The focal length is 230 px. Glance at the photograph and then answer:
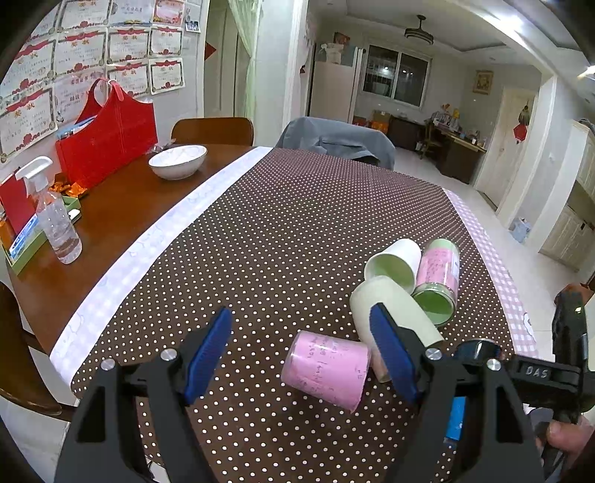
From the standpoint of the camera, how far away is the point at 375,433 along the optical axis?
165 mm

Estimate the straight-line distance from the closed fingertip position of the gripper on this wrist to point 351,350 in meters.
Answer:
0.09

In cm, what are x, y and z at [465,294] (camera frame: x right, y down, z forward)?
(28.9, 7.8, 31.6)

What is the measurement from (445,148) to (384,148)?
10.685 ft

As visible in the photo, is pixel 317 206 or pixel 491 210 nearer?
pixel 317 206

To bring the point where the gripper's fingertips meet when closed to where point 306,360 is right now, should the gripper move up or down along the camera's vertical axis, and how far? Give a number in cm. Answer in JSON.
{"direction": "down", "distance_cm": 5.8}

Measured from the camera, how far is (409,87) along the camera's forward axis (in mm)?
3393

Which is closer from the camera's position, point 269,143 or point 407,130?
point 269,143

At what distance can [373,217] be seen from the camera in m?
0.46

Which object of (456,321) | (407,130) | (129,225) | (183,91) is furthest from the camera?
(407,130)

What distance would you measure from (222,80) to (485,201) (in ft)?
12.89

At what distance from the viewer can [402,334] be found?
0.08 meters

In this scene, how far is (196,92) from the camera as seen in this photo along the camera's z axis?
1127 mm

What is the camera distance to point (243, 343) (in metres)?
0.23

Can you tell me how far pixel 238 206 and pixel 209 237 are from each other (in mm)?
104

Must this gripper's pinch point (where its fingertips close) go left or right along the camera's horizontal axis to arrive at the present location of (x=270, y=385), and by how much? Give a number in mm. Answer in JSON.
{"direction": "left", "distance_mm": 29}

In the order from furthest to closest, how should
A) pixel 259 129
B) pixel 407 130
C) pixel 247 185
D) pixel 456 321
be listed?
pixel 407 130
pixel 259 129
pixel 247 185
pixel 456 321

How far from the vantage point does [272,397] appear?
191 millimetres

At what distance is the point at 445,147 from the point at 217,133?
375.5 cm

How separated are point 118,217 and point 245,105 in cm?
209.0

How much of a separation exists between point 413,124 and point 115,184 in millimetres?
4671

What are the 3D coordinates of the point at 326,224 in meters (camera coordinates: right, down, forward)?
(0.051, -0.047, 0.423)

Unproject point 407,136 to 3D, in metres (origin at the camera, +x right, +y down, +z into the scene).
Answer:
(2.110, -2.214, 3.716)

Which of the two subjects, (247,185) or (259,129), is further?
(259,129)

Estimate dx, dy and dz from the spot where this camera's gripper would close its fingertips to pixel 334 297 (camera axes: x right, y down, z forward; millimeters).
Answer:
(47, 28, 165)

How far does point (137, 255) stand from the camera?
31.4 cm

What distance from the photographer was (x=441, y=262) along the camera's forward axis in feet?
0.89
